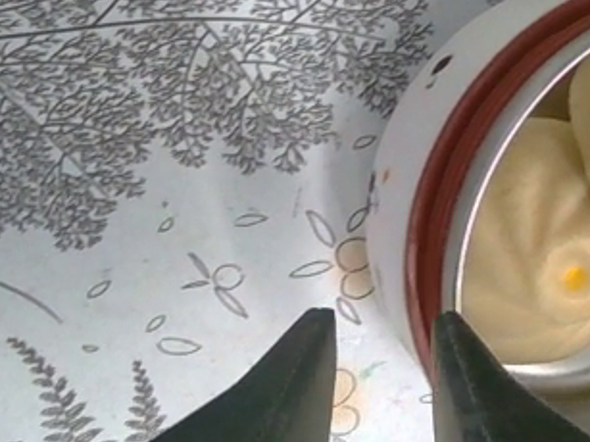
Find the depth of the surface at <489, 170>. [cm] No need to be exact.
15 centimeters
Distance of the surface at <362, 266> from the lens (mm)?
208 millimeters
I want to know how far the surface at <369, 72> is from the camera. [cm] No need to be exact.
20 centimeters
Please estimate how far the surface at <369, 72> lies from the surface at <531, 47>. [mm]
50 millimeters
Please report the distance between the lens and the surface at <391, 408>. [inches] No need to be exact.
9 inches
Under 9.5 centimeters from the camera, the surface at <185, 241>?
No
